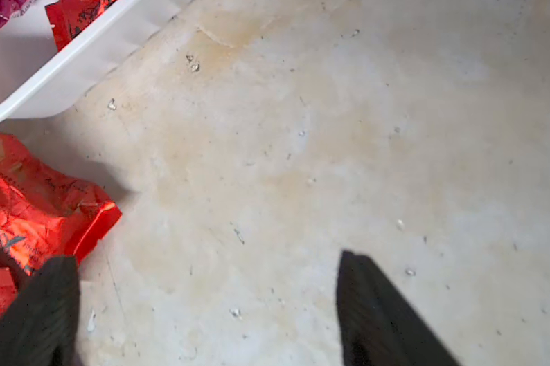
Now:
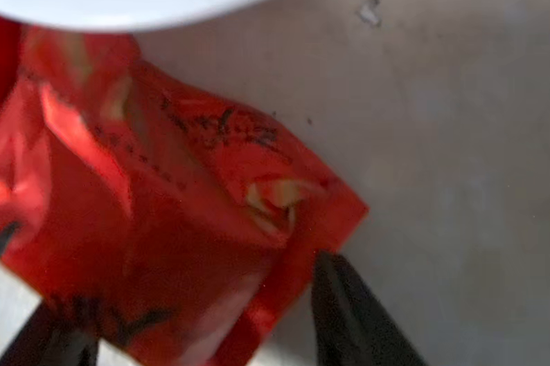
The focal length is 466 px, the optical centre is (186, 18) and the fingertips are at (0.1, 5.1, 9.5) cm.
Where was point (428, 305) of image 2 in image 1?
[149, 208]
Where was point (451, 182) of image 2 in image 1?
[147, 158]
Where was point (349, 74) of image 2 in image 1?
[109, 130]
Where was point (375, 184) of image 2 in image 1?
[125, 167]
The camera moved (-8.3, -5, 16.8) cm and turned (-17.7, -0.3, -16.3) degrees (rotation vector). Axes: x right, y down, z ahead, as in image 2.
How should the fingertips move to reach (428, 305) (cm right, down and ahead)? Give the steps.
Same point in image 1: (149, 208)
Lens distortion: small
Corrected for the turn = (149, 208) rotated by (17.7, 0.3, 16.3) degrees = (125, 40)
Disparity in x = 125 − 428 = -303 px
Pixels from centre = 125 − 186 = -61 px
Depth = (focal length × move right − pixels from centre × move ahead) ÷ disparity = (466 × (-8.3) − (-61) × 16.8) ÷ (-303) = (-3867.8 − (-1024.8)) ÷ (-303) = -2843 ÷ (-303) = 9.4 cm
Right of the camera ≈ 4.9 cm
Down from the camera ≈ 5.4 cm
Offset = (right, down, depth) − fingertips = (4.9, 5.4, 9.4) − (0.1, 5.1, 9.5) = (4.8, 0.3, -0.1) cm
Would the fingertips close on that exact spot? maybe
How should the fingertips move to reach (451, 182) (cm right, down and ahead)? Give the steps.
Same point in image 1: (147, 158)
Lens distortion: small
Corrected for the turn = (147, 158) rotated by (17.7, 0.3, 16.3) degrees = (135, -4)
Disparity in x = 135 − 451 = -316 px
Pixels from centre = 135 − 186 = -51 px
Depth = (focal length × move right − pixels from centre × move ahead) ÷ disparity = (466 × (-8.3) − (-51) × 16.8) ÷ (-316) = (-3867.8 − (-856.8)) ÷ (-316) = -3011 ÷ (-316) = 9.5 cm
Right of the camera ≈ 5.4 cm
Down from the camera ≈ 3.1 cm
Offset = (right, down, depth) − fingertips = (5.4, 3.1, 9.5) − (0.1, 5.1, 9.5) = (5.3, -2.0, 0.0) cm
Would the fingertips close on that exact spot? no
